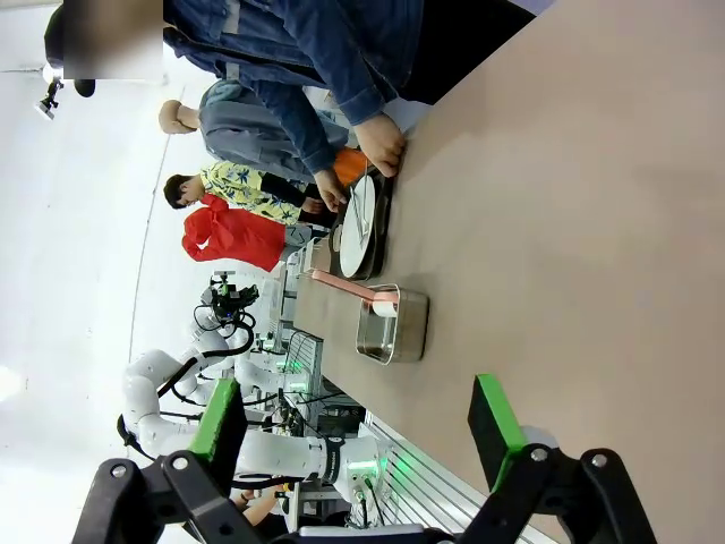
* **depth margin the surface at (346, 265) over the surface at (377, 220) (centimetres):** 17
* **the surface at (170, 328) camera depth (centimetres):** 411
* **nearer the camera, the surface at (531, 50) or the surface at (382, 406):** surface at (531, 50)
* **the surface at (269, 452) depth from viewpoint (centimetres):** 94
* **the surface at (401, 253) camera distance (centimetres):** 77
